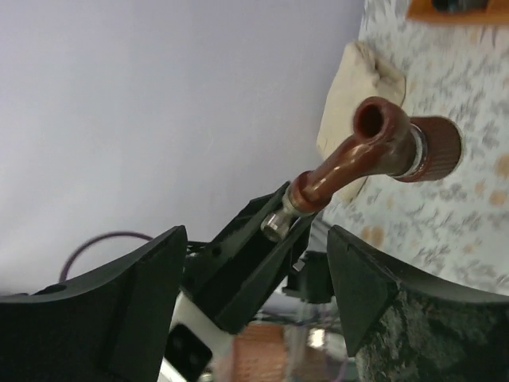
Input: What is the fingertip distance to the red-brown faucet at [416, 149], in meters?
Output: The gap between the jaw tips and the red-brown faucet at [416, 149] is about 0.090 m.
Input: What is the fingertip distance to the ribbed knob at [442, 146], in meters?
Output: The gap between the jaw tips and the ribbed knob at [442, 146] is about 0.106 m.
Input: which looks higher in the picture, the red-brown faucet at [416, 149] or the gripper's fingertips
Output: In the picture, the red-brown faucet at [416, 149] appears higher than the gripper's fingertips.
